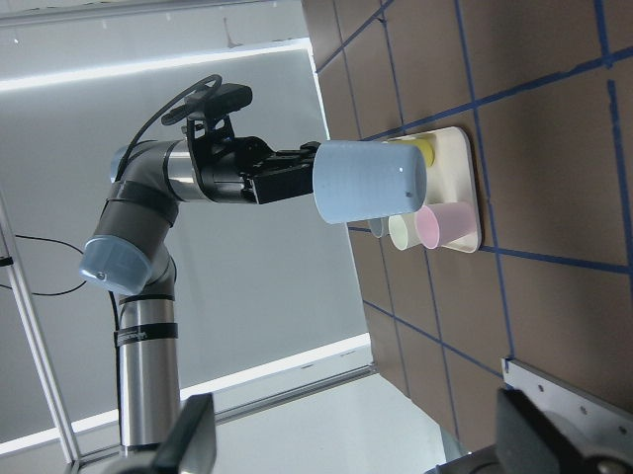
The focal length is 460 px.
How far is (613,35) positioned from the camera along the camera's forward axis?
0.480 metres

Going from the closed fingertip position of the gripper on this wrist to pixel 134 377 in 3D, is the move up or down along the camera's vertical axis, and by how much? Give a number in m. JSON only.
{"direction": "down", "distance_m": 0.124}

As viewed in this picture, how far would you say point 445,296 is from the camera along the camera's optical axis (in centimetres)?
95.2

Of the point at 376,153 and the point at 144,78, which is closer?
the point at 376,153

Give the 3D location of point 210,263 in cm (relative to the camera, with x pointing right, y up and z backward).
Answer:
(-38.2, -9.2, -162.1)

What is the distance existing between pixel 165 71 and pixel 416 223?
1.209m

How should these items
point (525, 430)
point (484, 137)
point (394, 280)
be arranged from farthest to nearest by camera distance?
point (394, 280)
point (484, 137)
point (525, 430)

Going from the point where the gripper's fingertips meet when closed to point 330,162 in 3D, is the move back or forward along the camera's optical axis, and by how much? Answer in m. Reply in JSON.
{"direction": "forward", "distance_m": 0.305}

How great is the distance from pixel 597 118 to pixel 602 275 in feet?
0.627

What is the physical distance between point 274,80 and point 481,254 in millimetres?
1201

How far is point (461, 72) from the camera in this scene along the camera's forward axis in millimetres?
732

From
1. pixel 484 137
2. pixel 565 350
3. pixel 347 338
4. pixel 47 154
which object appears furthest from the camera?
pixel 347 338

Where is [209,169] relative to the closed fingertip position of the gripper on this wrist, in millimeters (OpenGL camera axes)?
(-136, 135, -363)

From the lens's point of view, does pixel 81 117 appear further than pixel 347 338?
No

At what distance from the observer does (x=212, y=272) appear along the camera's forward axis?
162.6cm

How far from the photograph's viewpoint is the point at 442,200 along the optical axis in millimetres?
872

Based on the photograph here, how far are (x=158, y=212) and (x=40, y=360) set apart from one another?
0.987 metres

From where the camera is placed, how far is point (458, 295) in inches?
35.58

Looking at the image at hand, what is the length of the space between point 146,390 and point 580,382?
592 mm

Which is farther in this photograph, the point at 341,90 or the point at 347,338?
the point at 347,338

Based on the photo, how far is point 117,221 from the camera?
537 mm

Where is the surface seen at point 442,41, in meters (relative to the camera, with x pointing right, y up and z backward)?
(0.205, 0.323, -0.760)

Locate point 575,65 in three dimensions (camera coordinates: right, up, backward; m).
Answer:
(0.299, 0.200, -0.533)

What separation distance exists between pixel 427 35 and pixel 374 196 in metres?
0.480

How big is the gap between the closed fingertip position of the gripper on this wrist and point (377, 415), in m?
1.987

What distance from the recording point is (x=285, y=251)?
1.689 m

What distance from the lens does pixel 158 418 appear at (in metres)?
0.583
